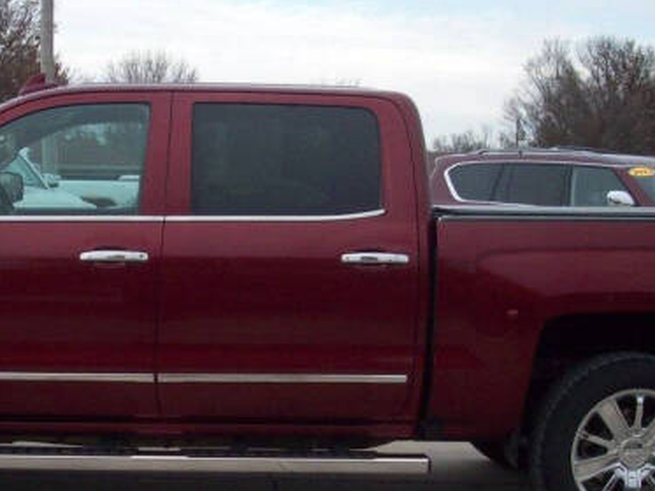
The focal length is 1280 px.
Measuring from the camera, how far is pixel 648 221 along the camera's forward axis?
18.7 ft

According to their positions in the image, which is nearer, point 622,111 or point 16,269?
point 16,269

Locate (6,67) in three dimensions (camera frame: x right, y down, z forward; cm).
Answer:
(-970, -539, 3854)

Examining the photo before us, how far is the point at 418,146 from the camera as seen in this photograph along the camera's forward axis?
5.80m

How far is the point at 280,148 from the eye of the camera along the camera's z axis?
18.7 feet

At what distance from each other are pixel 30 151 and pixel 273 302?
1.28 m

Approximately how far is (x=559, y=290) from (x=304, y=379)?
116 cm

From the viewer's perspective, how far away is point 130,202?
218 inches

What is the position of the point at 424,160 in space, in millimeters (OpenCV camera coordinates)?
(423, -374, 5741)

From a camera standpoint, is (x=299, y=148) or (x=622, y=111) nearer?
(x=299, y=148)

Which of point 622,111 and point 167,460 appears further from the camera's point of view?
point 622,111

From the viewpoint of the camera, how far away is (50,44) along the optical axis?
20.5 metres

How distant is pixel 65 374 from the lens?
5.46 m

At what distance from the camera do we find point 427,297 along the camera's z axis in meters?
5.57

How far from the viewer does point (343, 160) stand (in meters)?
5.73

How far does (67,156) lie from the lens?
567 cm

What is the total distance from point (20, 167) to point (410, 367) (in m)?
1.93

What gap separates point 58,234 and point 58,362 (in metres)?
0.55

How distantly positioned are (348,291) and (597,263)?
1.09 meters

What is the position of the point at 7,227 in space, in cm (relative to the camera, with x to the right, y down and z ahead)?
(-138, -8, 546)

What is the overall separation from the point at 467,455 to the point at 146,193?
3111mm
